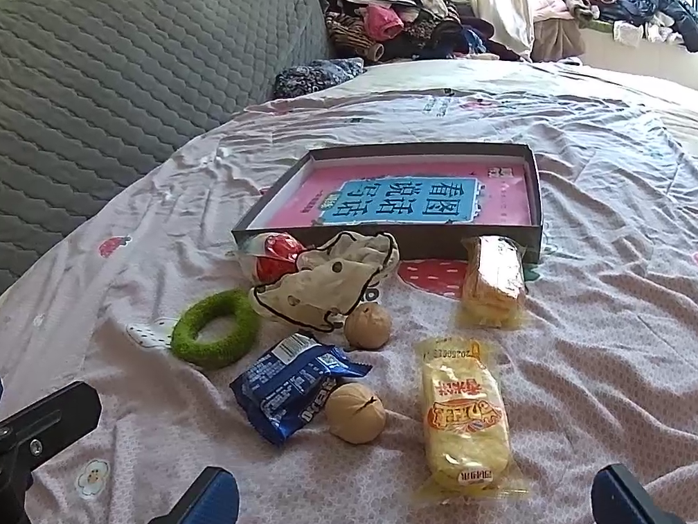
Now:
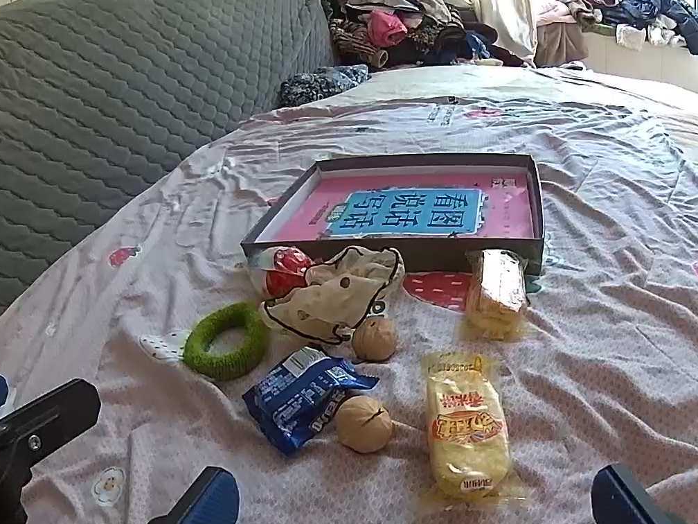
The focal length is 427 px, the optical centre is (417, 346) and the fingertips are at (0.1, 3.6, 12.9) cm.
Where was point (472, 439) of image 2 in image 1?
[470, 428]
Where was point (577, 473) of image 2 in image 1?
[580, 465]
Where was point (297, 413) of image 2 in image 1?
[286, 402]
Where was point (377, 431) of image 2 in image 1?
[370, 420]
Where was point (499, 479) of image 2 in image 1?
[499, 470]
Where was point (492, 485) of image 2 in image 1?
[492, 477]
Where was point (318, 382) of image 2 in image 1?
[308, 370]
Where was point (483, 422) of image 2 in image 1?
[482, 411]
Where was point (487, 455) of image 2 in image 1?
[486, 446]
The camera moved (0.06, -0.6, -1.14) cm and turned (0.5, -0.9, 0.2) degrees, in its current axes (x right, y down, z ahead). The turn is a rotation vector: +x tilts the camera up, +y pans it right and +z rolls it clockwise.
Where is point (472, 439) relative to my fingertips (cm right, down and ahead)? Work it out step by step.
Match in image 1: (470, 428)
Lens distortion: small
Without the rotation = (470, 428) rotated by (-0.5, 0.9, -0.2) degrees = (477, 432)
Shift in y = 432 - 439 = -7 px, too small to triangulate
Estimated depth ≈ 21.0 cm
Right of the camera ≈ 2.8 cm
Down from the camera ≈ 4.7 cm
Offset = (right, down, depth) - fingertips = (2.8, 4.7, 21.0) - (0.1, 3.6, 12.9) = (2.7, 1.1, 8.1) cm
Between the fingers? no
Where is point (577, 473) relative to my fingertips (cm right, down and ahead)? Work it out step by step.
Match in image 1: (580, 465)
Lens distortion: too large to triangulate
Estimated depth ≈ 21.8 cm
Right of the camera ≈ 8.9 cm
Down from the camera ≈ 7.1 cm
Offset = (right, down, depth) - fingertips = (8.9, 7.1, 21.8) - (0.1, 3.6, 12.9) = (8.8, 3.5, 8.9) cm
Between the fingers? no
